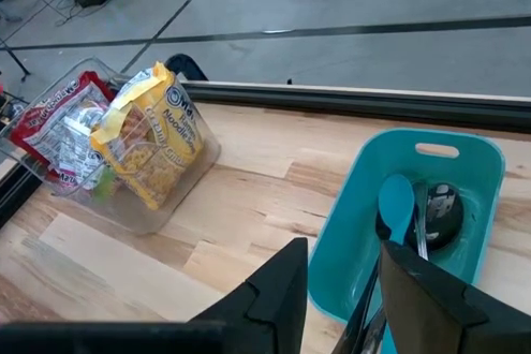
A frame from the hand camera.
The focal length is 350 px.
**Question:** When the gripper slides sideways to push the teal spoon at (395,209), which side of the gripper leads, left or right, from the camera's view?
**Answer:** right

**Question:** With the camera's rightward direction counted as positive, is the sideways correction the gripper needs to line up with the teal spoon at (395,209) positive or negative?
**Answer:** positive

